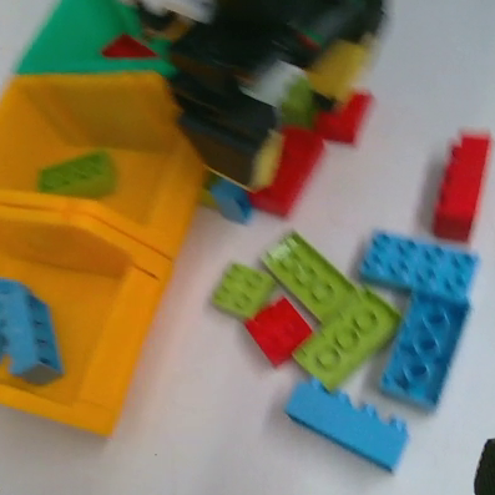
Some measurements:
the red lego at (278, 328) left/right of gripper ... Right.
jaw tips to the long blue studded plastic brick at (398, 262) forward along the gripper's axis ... 20.3 centimetres.
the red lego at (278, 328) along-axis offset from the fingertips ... 19.1 centimetres.
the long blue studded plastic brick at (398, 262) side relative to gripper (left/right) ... Right.
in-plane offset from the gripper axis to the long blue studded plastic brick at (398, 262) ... Right by 10.3 centimetres and down by 4.4 centimetres.
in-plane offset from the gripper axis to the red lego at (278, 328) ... Right by 3.1 centimetres and down by 8.3 centimetres.
